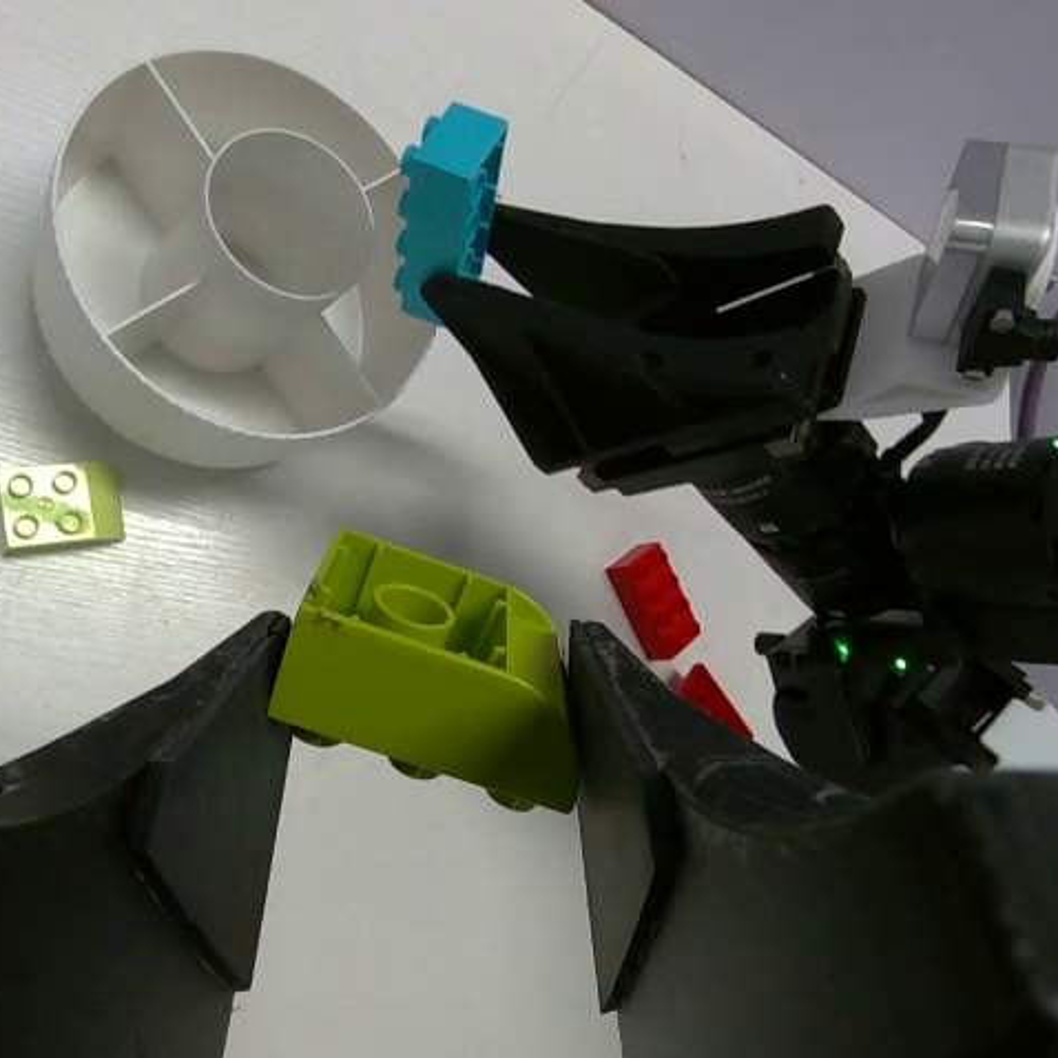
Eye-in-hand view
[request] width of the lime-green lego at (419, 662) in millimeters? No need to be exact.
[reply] 39
